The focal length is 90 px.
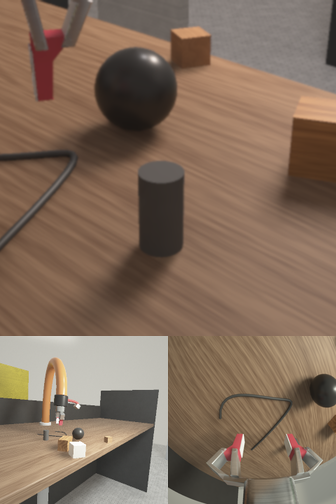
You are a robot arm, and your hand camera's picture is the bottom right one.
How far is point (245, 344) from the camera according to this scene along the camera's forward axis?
0.336 feet

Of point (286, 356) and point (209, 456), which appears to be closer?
point (286, 356)

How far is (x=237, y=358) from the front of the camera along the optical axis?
11.7 centimetres

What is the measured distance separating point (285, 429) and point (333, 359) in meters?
0.20

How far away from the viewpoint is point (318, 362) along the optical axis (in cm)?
10.3

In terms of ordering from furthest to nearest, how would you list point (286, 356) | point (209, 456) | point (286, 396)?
point (209, 456) > point (286, 396) > point (286, 356)

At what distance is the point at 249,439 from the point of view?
21.6 cm

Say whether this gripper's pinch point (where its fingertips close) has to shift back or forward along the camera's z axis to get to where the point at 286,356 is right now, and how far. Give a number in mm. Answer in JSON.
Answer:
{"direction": "back", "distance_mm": 19}

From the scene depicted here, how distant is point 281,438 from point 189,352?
28.7cm

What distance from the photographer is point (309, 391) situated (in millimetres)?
138

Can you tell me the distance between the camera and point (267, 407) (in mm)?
165

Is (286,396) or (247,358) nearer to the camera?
(247,358)

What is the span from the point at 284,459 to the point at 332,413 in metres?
0.21

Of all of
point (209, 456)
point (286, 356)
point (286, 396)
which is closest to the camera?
point (286, 356)

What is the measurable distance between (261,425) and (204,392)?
139 millimetres

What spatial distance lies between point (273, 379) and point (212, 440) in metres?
0.21

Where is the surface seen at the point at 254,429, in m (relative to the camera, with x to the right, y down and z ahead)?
(0.005, 0.021, 0.196)

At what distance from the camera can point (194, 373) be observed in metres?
0.13

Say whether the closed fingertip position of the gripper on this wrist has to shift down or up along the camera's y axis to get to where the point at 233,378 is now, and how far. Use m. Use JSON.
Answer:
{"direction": "up", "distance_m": 0.099}

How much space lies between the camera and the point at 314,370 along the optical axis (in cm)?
11.4

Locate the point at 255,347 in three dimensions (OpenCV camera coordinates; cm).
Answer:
(0.3, -11.5, 10.4)

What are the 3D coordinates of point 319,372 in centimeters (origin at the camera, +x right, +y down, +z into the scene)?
(12.7, -9.3, 11.3)

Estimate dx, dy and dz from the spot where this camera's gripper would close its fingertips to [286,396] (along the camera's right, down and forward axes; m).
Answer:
(0.044, -0.071, 0.022)

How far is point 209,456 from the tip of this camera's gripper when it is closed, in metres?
0.26

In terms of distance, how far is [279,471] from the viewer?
33.6cm

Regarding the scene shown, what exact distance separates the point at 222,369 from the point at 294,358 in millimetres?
123
